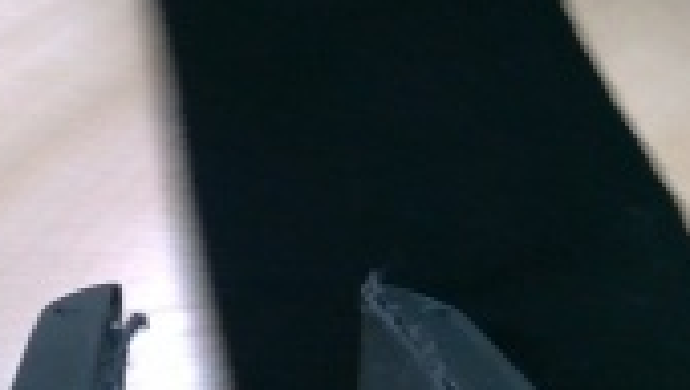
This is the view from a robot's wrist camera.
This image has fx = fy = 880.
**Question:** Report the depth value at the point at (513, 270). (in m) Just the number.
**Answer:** 0.159

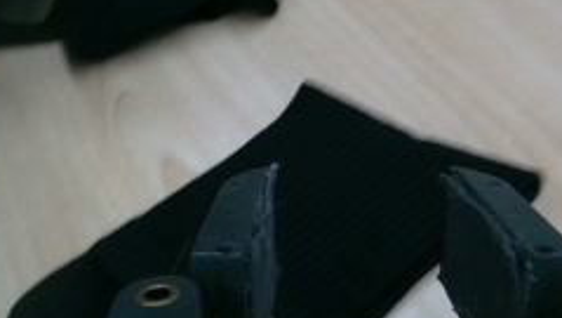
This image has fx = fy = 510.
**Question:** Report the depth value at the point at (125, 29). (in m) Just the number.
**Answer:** 0.236

